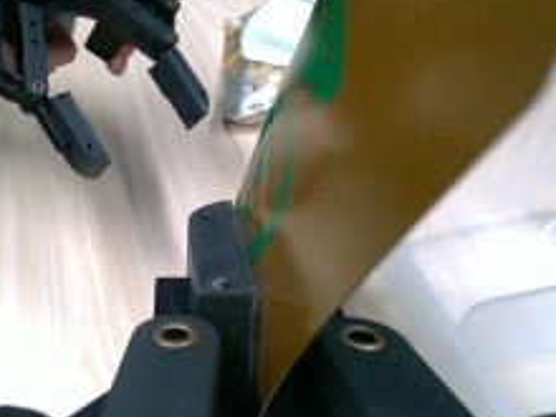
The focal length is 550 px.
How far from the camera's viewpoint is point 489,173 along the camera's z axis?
0.335 m

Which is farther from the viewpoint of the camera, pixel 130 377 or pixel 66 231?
pixel 66 231

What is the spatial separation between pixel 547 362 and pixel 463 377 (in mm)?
68

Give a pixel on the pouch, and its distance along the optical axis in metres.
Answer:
(415, 79), 0.055 metres

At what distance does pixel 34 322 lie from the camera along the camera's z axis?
0.273 meters

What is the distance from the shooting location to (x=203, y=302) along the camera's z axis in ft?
0.251

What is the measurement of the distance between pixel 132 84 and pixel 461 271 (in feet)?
0.890

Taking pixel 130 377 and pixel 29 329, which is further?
pixel 29 329

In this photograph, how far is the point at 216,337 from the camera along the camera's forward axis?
6.9 centimetres

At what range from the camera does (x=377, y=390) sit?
0.212 feet

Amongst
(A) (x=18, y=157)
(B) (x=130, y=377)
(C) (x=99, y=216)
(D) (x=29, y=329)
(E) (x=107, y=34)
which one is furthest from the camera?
(A) (x=18, y=157)

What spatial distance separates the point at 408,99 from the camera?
5.6 cm

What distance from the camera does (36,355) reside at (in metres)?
0.260

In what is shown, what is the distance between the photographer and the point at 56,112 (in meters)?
0.236

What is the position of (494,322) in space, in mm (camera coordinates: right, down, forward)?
(86, 46, 241)

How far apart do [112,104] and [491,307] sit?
0.294 m

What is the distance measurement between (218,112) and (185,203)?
92 mm

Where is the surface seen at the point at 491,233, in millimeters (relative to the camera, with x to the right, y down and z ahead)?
(118, 14, 335)
